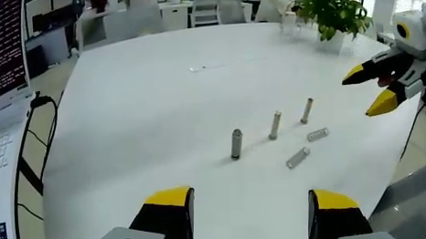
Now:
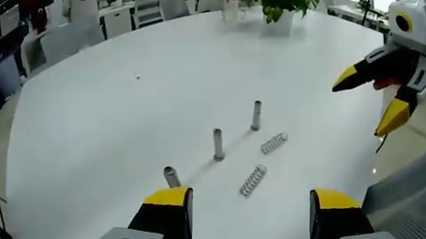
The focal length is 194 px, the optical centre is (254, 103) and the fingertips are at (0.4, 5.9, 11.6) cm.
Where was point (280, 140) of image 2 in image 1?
[323, 133]
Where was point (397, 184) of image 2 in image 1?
[409, 184]
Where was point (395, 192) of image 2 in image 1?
[407, 191]
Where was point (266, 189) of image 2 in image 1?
[307, 167]
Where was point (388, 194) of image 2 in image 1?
[402, 193]
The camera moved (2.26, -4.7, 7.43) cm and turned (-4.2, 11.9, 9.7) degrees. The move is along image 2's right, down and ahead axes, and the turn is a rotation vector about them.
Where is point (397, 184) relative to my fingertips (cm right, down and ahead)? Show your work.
In image 1: (409, 184)
Lens distortion: too large to triangulate
Estimated depth: about 20.5 cm
Right of the camera: about 20.6 cm
Down from the camera: about 11.8 cm
Offset = (right, down, depth) - fingertips = (20.6, 11.8, 20.5) - (0.4, 5.9, 11.6) = (20.2, 5.9, 8.9) cm
Between the fingers? no
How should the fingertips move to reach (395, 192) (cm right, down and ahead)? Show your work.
In image 1: (407, 191)
Lens distortion: too large to triangulate
Estimated depth: about 20.3 cm
Right of the camera: about 20.4 cm
Down from the camera: about 13.1 cm
Offset = (right, down, depth) - fingertips = (20.4, 13.1, 20.3) - (0.4, 5.9, 11.6) = (20.0, 7.2, 8.7) cm
Between the fingers? no
